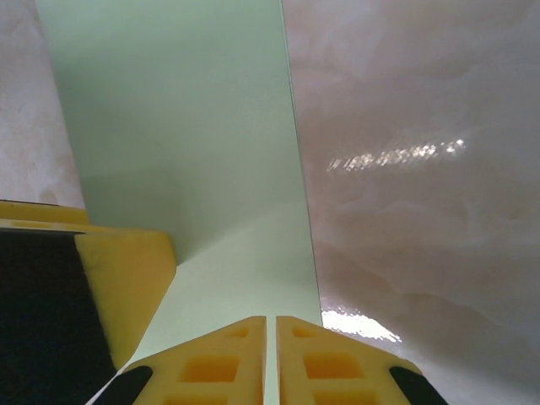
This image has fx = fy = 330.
Give me the depth of point [106, 21].
13.5 centimeters
Estimate how far point [51, 37] lies from point [515, 347] in the physical scene.
21.0 centimeters
What's the range from the camera to point [51, 37]?
15.3 centimeters
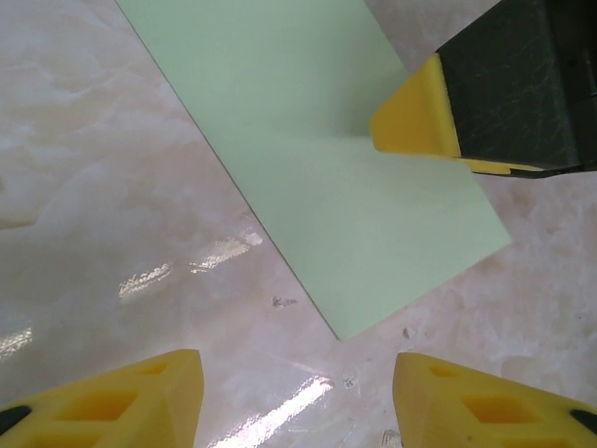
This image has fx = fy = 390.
Give me the depth of point [479, 184].
26.9 centimeters
Estimate how far point [399, 345] lies from point [479, 184] in the physical scene.
13.2 centimeters
What's the range from the camera to point [73, 357]?
13.5 centimeters
